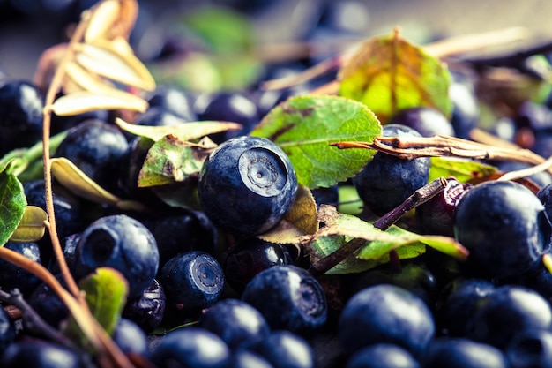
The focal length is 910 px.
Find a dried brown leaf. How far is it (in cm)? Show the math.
Position in the image: (98, 102)
Opposite edges: (52, 105), (146, 101)
Apparent span = sqrt((146 - 52)^2 + (105 - 101)^2) = 94 px
Actual span: about 1.0 cm
Distance from the camera = focal length * actual span / apparent span = 910 * 1.0 / 94 = 9.7 cm
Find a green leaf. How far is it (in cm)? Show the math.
Position in the image: (374, 243)
Opposite edges: (305, 237), (466, 250)
Apparent span = sqrt((466 - 305)^2 + (250 - 237)^2) = 162 px
Actual span: about 1.4 cm
Distance from the camera = focal length * actual span / apparent span = 910 * 1.4 / 162 = 7.9 cm
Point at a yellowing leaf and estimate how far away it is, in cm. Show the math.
Position in the image: (178, 130)
Opposite edges: (121, 128), (241, 128)
Apparent span = 241 - 121 = 120 px
Actual span: about 1.2 cm
Distance from the camera = focal length * actual span / apparent span = 910 * 1.2 / 120 = 9.1 cm
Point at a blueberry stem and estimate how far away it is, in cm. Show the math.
Position in the image: (381, 225)
Opposite edges: (312, 273), (446, 181)
Apparent span = sqrt((446 - 312)^2 + (273 - 181)^2) = 163 px
Actual span: about 1.5 cm
Distance from the camera = focal length * actual span / apparent span = 910 * 1.5 / 163 = 8.4 cm
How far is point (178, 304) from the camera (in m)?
0.084
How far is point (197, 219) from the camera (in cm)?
9.0
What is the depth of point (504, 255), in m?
0.077
